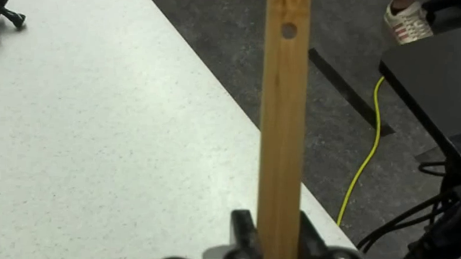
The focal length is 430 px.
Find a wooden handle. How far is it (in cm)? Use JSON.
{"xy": [287, 13], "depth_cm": 14.1}
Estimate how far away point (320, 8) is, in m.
1.858
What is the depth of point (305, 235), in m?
0.143
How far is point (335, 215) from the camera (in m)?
1.320
